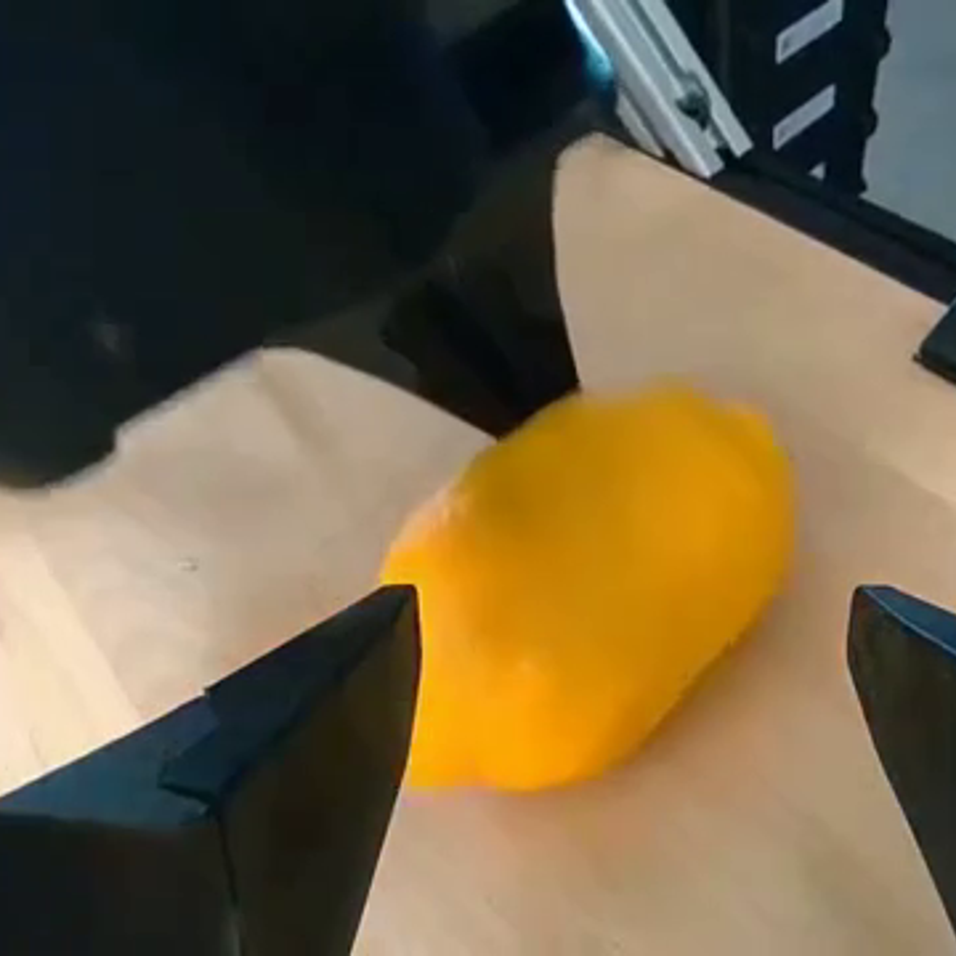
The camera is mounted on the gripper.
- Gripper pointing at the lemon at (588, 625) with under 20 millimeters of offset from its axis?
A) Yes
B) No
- A
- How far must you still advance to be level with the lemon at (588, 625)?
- 0.8 centimeters.
